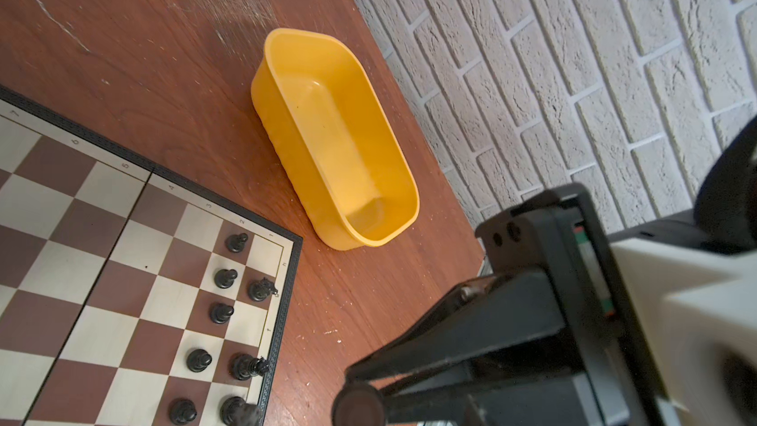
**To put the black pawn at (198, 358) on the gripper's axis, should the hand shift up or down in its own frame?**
down

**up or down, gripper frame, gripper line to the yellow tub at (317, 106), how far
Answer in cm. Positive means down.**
-5.9

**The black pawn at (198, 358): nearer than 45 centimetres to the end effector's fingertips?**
Yes

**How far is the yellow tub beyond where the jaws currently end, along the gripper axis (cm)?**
40.5

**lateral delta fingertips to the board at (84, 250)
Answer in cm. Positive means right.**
-18.8

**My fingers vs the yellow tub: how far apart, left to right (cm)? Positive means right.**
-5.8

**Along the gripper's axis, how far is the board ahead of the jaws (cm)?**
12.4

